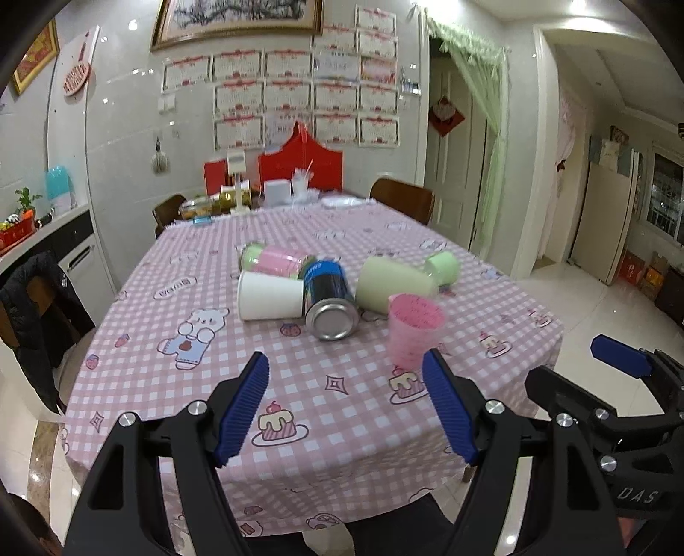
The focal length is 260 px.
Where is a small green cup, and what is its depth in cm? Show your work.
Position in the image: (445, 266)
Edge pixels: (431, 255), (456, 281)
Size in pixels = √((456 − 431)² + (281 − 255)²) = 36 px
Actual size ≈ 6.4 cm
Distance = focal length × actual size / size in pixels = 260 × 6.4 / 36 = 46.2 cm
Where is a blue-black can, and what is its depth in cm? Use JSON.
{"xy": [329, 295], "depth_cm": 31.1}
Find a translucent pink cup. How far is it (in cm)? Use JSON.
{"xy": [413, 332], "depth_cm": 26.1}
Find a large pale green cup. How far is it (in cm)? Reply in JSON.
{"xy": [393, 285], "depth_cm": 34.2}
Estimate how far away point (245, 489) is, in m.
0.178
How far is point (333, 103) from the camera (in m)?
1.229
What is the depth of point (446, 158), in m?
2.173
